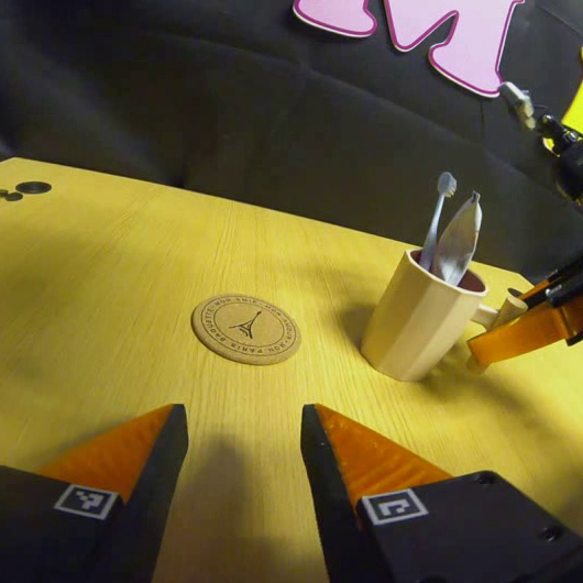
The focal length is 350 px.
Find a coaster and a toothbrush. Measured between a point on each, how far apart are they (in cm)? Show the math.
Coaster: pixel (245, 330), depth ~ 28.4 cm
Toothbrush: pixel (426, 255), depth ~ 27.2 cm
Offset in the image plane ~ 16.7 cm
Depth offset = 28.4 - 27.2 = 1.2 cm
Distance = sqrt(offset in the image plane**2 + depth offset**2) = sqrt(16.7**2 + 1.2**2) = 16.7 cm
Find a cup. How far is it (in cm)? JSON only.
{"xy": [421, 316], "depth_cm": 24.0}
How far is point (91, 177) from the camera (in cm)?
54.0
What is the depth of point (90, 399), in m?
0.18
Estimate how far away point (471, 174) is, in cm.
51.7
